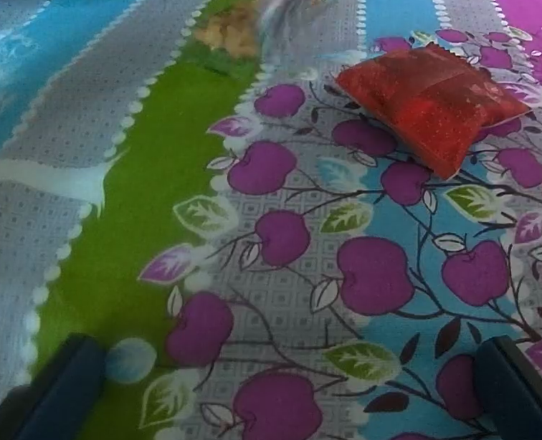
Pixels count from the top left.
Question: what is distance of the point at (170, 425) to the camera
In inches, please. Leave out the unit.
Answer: 3.6

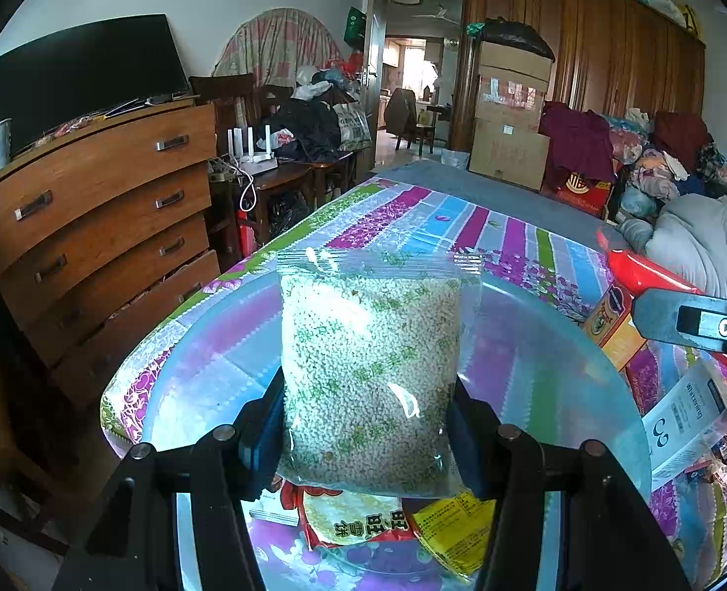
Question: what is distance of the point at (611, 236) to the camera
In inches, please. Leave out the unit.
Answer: 34.4

